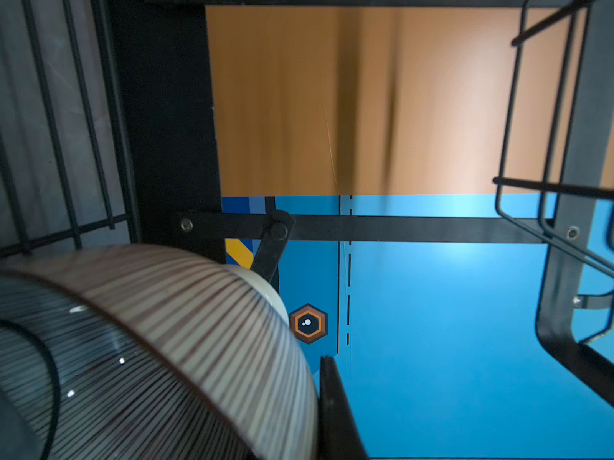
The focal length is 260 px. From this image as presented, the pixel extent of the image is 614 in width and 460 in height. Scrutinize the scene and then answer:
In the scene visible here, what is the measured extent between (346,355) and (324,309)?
6.2 cm

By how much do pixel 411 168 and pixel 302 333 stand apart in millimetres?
203

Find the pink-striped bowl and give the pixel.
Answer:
(144, 342)

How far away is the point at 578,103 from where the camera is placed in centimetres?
10.3

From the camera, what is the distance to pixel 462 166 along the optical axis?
24.5 centimetres

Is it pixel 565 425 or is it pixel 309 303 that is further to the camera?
pixel 565 425

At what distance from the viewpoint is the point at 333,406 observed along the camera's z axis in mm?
70

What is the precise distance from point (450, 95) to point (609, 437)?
44.6 centimetres

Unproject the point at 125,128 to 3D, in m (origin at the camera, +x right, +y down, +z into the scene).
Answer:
(-0.086, -0.045, 0.123)

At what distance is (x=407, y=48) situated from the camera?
22.0 centimetres

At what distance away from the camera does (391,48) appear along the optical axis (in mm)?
220

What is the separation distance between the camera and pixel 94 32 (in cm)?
12.0

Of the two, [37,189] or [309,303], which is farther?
[309,303]

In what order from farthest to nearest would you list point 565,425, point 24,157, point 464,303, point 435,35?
point 565,425 → point 464,303 → point 435,35 → point 24,157

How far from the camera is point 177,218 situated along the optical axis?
128mm

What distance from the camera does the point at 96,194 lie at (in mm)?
128

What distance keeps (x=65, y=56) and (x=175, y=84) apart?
0.049m

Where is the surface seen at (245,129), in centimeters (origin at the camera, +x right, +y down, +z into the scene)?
(-5.8, -8.9, 24.1)
